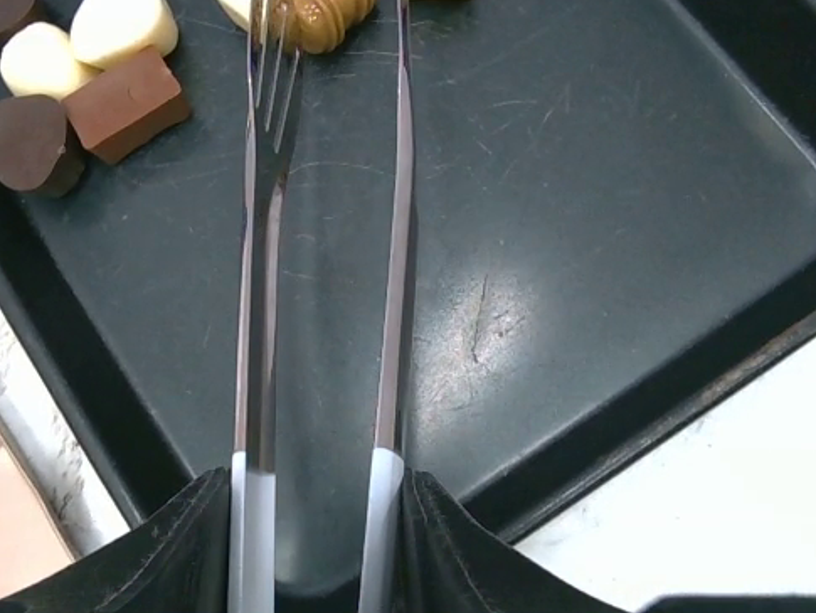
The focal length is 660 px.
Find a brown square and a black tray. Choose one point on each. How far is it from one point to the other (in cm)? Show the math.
Brown square: pixel (132, 101), depth ~ 20.9 cm
Black tray: pixel (651, 164), depth ~ 20.1 cm
Gap in the image plane ~ 16.4 cm
Depth gap = 20.9 - 20.1 = 0.8 cm
Total distance = sqrt(gap in the image plane**2 + depth gap**2) = sqrt(16.4**2 + 0.8**2) = 16.4 cm
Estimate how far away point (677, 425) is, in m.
0.170
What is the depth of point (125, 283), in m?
0.218
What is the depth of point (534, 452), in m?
0.193
